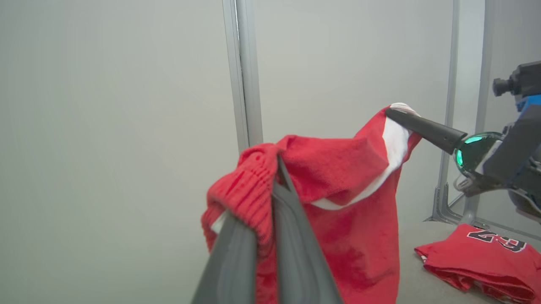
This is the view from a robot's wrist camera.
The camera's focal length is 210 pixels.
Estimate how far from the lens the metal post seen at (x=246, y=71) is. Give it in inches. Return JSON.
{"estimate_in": 18.5}

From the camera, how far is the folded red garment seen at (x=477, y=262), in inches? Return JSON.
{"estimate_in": 15.6}

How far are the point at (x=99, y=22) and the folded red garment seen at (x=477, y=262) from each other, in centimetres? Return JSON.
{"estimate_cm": 83.8}

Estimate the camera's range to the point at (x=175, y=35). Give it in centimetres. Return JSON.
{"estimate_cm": 38.8}

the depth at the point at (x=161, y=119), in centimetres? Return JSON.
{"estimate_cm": 39.7}

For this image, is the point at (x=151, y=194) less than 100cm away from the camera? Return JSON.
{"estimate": true}

